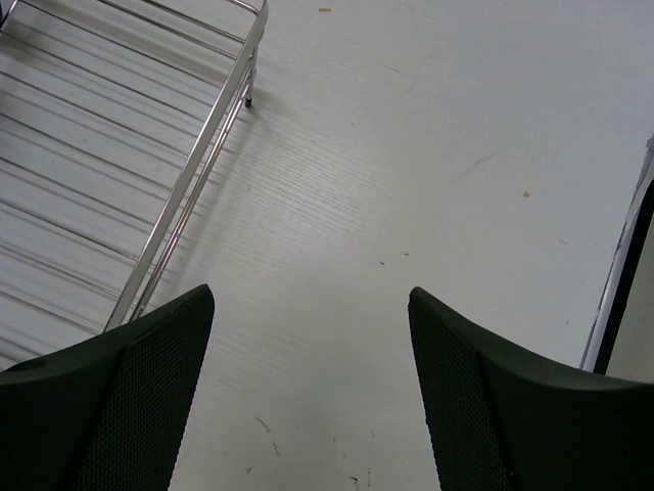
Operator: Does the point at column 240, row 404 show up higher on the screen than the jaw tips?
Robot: No.
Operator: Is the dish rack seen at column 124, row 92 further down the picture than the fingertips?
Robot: No.
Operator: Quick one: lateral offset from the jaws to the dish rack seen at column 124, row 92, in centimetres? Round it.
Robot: 17cm to the left, approximately.
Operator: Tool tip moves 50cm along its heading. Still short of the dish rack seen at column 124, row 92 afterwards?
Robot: no
